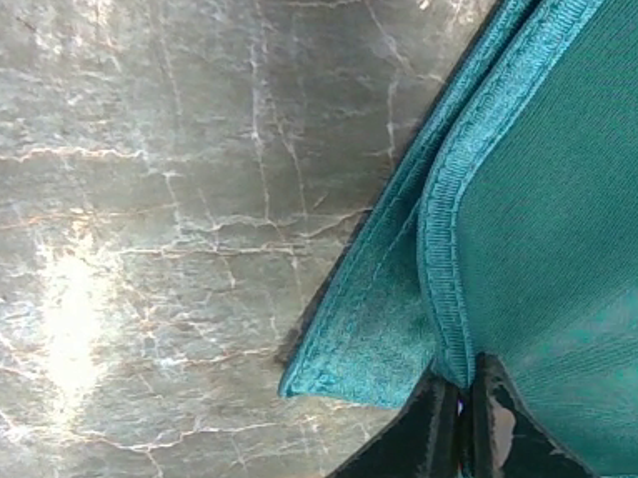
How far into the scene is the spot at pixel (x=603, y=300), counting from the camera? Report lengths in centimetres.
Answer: 14.8
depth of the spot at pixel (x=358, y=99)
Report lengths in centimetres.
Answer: 11.8
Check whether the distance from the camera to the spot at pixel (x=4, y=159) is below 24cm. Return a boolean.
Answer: true
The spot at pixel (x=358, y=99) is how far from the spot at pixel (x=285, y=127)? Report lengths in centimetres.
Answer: 1.3
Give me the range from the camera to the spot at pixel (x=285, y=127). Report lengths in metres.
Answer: 0.121
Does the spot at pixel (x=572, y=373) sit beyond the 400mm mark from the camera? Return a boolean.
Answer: false
